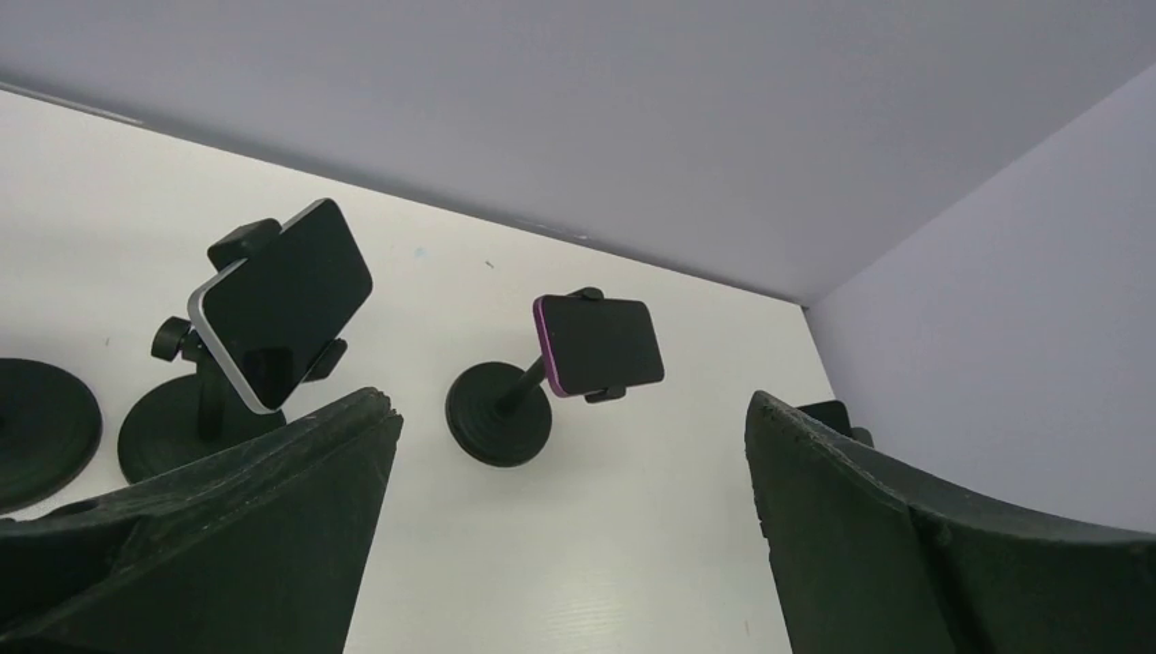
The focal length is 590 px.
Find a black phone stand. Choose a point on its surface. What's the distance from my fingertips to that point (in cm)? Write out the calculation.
Where the fingertips would meet: pixel (567, 399), depth ≈ 14.9 cm
Black phone stand: pixel (495, 401), depth ≈ 59.7 cm
Ahead = object depth − fingertip depth = 59.7 − 14.9 = 44.8 cm
Right of the fingertips ≈ -8.7 cm
Down from the fingertips ≈ 5.2 cm
Distance = √(ahead² + right² + down²) = √(44.8² + (-8.7)² + 5.2²) = 45.9 cm
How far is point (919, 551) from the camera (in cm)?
6.9
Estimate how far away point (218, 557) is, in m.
0.08
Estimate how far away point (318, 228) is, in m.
0.36
